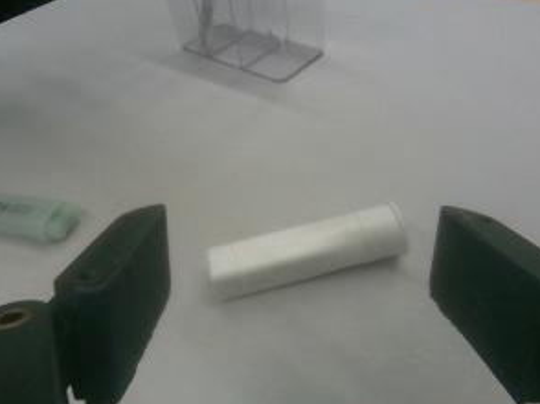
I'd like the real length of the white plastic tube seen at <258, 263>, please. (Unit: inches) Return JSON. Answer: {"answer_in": 3.4}
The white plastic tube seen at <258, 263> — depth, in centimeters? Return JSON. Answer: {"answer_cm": 17.6}
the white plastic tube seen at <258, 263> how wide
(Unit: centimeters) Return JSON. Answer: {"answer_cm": 2.3}
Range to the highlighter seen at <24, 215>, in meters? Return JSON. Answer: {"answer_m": 0.225}
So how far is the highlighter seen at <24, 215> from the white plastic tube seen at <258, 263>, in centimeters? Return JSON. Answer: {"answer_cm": 14.3}
